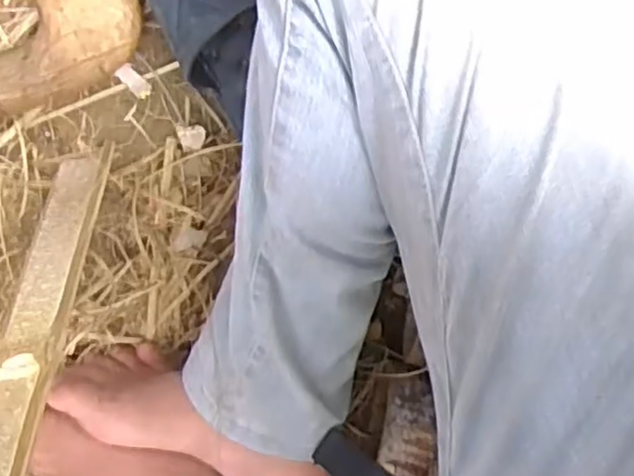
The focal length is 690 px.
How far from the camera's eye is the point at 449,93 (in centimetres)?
29.8

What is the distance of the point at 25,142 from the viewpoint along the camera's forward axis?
0.504m

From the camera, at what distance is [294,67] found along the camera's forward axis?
12.92 inches

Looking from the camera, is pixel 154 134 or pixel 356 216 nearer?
pixel 356 216

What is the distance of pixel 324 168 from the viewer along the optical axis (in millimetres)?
352

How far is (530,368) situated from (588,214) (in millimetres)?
76

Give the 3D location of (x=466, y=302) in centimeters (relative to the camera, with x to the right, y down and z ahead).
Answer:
(7.0, 3.0, 33.2)

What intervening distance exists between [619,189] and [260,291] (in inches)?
8.01

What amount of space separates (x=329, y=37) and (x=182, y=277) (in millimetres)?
286

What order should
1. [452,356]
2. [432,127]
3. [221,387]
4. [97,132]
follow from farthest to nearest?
[97,132] > [221,387] > [452,356] > [432,127]

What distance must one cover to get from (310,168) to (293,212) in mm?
31

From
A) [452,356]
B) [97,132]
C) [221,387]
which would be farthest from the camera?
[97,132]

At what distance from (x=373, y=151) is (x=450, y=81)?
0.196ft

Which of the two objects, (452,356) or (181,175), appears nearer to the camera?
(452,356)

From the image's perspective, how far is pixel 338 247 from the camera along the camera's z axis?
388 mm

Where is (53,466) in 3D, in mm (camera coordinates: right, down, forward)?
(-207, 178, 529)

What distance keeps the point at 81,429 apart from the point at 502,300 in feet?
1.071

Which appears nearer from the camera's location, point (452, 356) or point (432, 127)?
point (432, 127)

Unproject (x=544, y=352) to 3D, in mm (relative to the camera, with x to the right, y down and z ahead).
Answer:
(102, 51, 323)

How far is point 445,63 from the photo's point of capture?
29.3 cm

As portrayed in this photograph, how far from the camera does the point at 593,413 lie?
321 mm

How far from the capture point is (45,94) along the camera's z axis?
47.7cm

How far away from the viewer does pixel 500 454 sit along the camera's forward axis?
33.4cm
